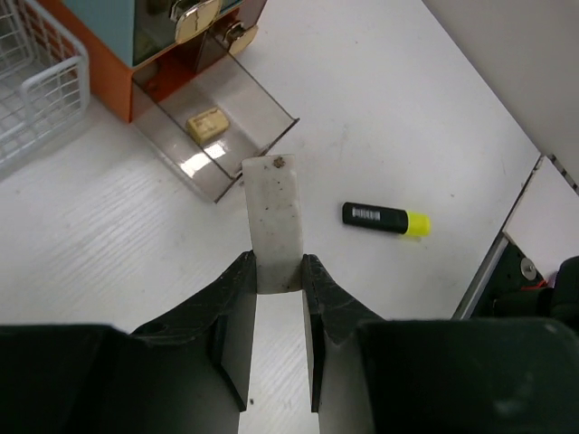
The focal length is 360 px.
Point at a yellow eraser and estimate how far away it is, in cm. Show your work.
Pixel: (205, 126)
Edge pixels: (190, 134), (224, 115)
Apparent size = √((224 - 190)² + (134 - 115)²) = 39 px
Actual size ≈ 3.4 cm
Depth = focal length · actual size / apparent size = 360 · 3.4 / 39 = 31.4 cm
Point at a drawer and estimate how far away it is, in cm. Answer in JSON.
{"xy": [208, 166], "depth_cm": 31.8}
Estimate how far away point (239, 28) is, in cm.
31.0
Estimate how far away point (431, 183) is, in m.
0.436
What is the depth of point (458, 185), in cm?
45.5
